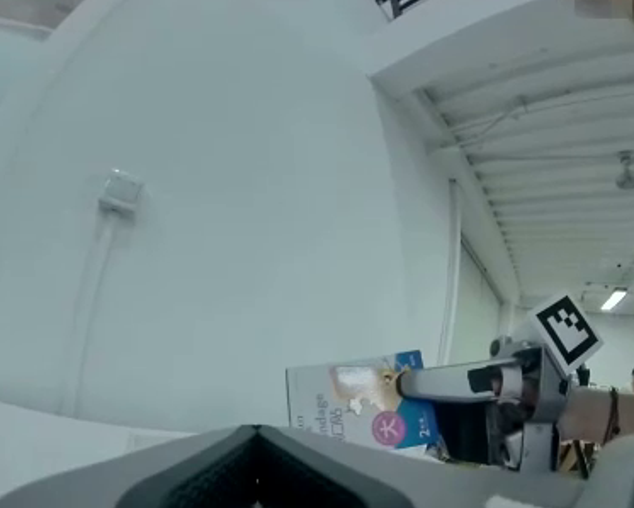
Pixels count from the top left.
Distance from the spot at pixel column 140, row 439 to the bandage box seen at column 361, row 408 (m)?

Roughly 0.301 m in a straight line.

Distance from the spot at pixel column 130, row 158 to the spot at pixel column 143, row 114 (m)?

Roughly 0.138 m in a straight line.

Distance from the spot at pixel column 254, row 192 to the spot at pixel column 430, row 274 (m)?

Roughly 1.269 m in a straight line.

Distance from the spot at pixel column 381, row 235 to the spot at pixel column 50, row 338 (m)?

Roughly 1.238 m in a straight line.

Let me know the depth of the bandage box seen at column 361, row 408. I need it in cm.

Maybe 19.6 cm.

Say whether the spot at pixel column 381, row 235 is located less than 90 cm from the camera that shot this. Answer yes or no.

no

